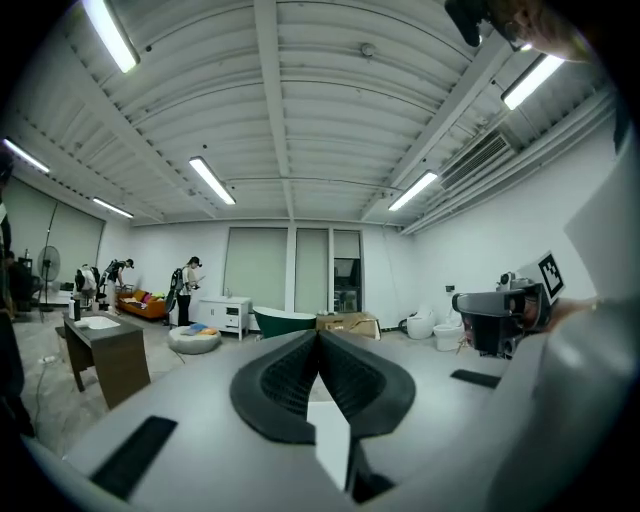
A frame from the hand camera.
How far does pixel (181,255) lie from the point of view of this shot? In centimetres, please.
The camera is 315.5 centimetres from pixel (181,255).
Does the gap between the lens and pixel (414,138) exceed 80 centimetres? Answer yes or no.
Yes
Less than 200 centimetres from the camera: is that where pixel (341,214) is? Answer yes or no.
No
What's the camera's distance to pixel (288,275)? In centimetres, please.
It's about 343.2 centimetres away.
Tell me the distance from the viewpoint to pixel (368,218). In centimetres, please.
354.5 centimetres, roughly.
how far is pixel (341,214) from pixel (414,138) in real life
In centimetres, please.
That's roughly 232.8 centimetres.
